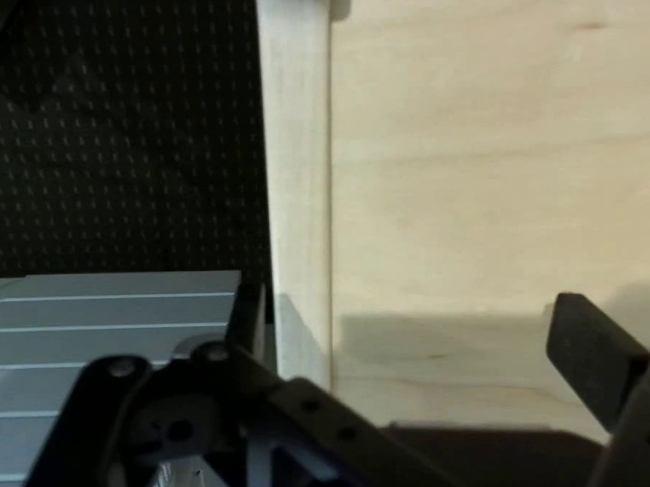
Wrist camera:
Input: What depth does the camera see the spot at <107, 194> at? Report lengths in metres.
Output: Roughly 0.894 meters.
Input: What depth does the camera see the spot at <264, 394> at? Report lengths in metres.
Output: Roughly 0.095 meters.
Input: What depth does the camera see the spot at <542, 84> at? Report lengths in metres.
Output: Roughly 0.156 meters.
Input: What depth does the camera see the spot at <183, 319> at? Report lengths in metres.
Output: Roughly 0.647 meters.
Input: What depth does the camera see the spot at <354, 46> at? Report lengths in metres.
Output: Roughly 0.148 meters.
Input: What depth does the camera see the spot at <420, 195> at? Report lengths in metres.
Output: Roughly 0.168 meters.
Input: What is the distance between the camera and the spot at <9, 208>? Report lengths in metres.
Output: Roughly 0.897 meters.
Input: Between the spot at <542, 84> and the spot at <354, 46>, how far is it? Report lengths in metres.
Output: Roughly 0.056 meters.
